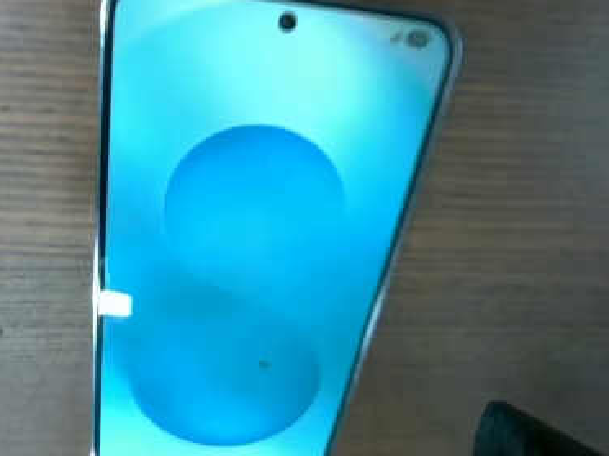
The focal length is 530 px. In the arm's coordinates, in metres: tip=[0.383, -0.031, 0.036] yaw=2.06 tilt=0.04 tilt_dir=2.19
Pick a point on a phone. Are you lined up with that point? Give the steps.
Phone: pixel (274, 90)
Where the gripper would land: (223, 309)
Offset right in the picture ≈ 0.010 m
Offset up in the picture ≈ 0.053 m
Picture right, in the arm's axes = (cos(yaw), sin(yaw)) = (cos(2.06), sin(2.06)) = (-0.470, 0.883)
Picture up, in the arm's axes = (-sin(yaw), cos(yaw)) = (-0.883, -0.470)
Move = offset right × picture right + offset up × picture up = 0.010 × (-0.470, 0.883) + 0.053 × (-0.883, -0.470) = (-0.051, -0.016) m
Goal = tip + move = (0.383, -0.031) + (-0.051, -0.016) = (0.332, -0.047) m
Length of the move = √((-0.051)² + (-0.016)²) = 0.053 m
Lined up (within 0.02 m)? 0.053 ≥ 0.02, so no
